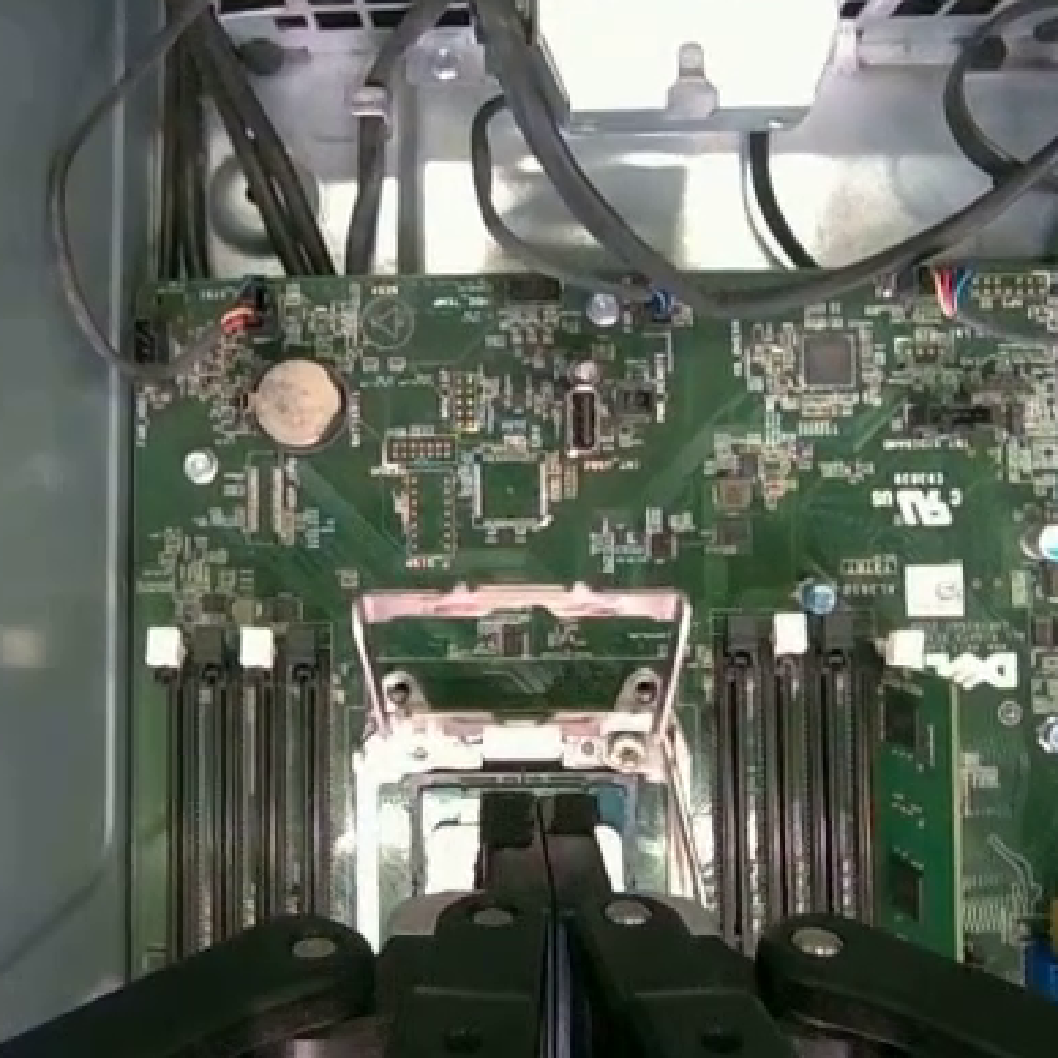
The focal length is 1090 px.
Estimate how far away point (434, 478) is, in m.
0.25
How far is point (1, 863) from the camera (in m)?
0.19
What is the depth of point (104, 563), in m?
0.24
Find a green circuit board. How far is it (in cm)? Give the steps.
Location: (478, 434)
Edges: (741, 935), (748, 322)
Size in pixels = √((748 − 741)² + (935 − 322)²) = 613 px
Real size ≈ 13.8 cm
Distance from the camera = focal length × real size ÷ size in pixels = 1090 × 13.8 ÷ 613 = 24.5 cm
